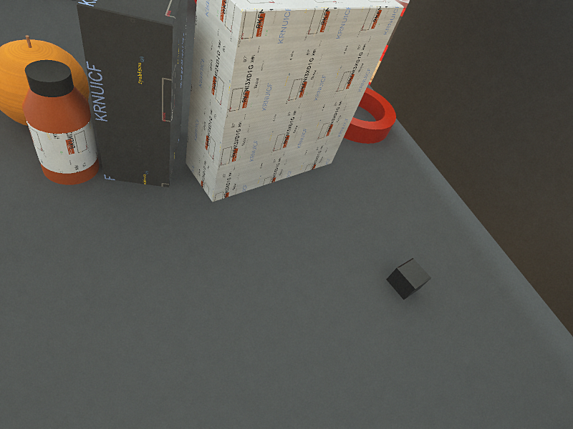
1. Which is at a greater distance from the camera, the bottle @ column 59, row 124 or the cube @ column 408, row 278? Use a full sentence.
Checking the bottle @ column 59, row 124 against the cube @ column 408, row 278, the farther from the camera turns out to be the cube.
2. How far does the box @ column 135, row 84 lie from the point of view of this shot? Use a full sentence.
In this image, the depth of the box @ column 135, row 84 is roughly 0.283 m.
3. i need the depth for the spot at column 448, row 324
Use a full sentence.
The z-distance from the camera to the spot at column 448, row 324 is 0.351 m.
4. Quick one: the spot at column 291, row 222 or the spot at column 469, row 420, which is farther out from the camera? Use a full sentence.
Given the spot at column 469, row 420 and the spot at column 291, row 222, the farther one from the lens is the spot at column 291, row 222.
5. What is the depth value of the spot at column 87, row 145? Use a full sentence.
The range from the camera to the spot at column 87, row 145 is 0.327 m.
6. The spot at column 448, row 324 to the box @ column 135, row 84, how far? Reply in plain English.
Straight-line distance, the spot at column 448, row 324 to the box @ column 135, row 84: 0.341 m.
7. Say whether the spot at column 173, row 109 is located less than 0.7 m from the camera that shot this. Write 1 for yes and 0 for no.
1
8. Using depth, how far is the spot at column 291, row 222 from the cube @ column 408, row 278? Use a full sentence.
The vector from the spot at column 291, row 222 to the cube @ column 408, row 278 has a length of 0.125 m.
